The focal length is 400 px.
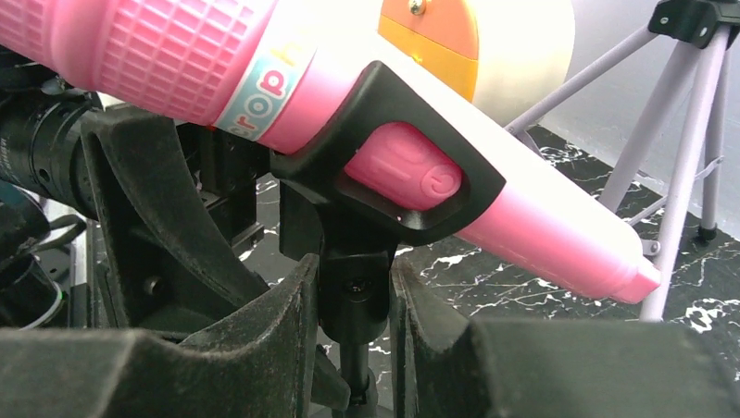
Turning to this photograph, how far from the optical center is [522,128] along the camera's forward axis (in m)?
0.413

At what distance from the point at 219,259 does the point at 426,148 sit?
79mm

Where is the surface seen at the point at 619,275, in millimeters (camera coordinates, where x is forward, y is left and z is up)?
(129, -82, -22)

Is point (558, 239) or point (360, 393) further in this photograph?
point (360, 393)

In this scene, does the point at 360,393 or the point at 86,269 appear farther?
the point at 86,269

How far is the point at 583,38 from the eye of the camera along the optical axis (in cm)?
64.2

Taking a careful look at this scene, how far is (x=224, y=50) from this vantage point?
0.074 metres

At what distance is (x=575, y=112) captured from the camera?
2.244 ft

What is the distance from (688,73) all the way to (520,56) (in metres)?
0.209

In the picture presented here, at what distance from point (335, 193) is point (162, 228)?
0.057m

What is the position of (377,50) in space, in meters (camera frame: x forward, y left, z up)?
(0.084, -0.002, 0.033)

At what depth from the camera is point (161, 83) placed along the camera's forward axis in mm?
78

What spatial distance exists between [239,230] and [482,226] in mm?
135

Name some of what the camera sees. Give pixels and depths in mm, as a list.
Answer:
- black clip (372, 92): 80 mm
- microphone (169, 46): 73 mm

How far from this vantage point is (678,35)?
0.953ft

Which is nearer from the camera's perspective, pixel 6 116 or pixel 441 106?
pixel 441 106

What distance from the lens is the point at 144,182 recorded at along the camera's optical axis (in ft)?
0.365

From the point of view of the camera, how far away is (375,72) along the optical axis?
80 millimetres
